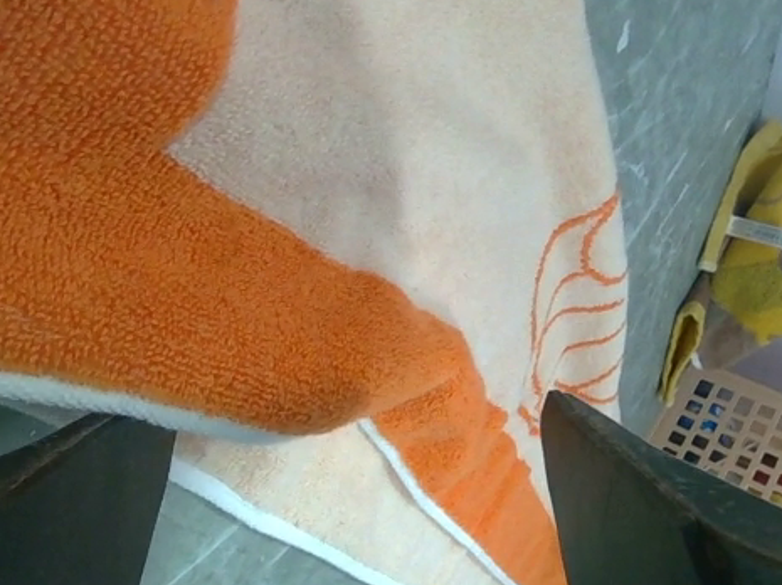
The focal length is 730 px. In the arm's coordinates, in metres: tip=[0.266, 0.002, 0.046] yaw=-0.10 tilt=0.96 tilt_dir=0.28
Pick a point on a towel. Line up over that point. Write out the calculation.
Towel: pixel (157, 163)
Spot straight below the gripper: (291, 368)
Offset right in the picture ~ -0.017 m
Offset up in the picture ~ 0.049 m
Picture right, in the arm's axes = (cos(yaw), sin(yaw)) = (cos(-0.10), sin(-0.10)) = (0.995, -0.100)
Picture up, in the arm's axes = (-sin(yaw), cos(yaw)) = (0.100, 0.995)
Move = offset right * picture right + offset up * picture up = -0.017 * (0.995, -0.100) + 0.049 * (0.100, 0.995) = (-0.012, 0.050) m
New position = tip + move = (0.266, 0.002) + (-0.012, 0.050) = (0.254, 0.052) m
Length of the move = sqrt((-0.012)**2 + 0.050**2) = 0.051 m
Lined up to begin with (within 0.02 m)? 0.051 >= 0.02, so no
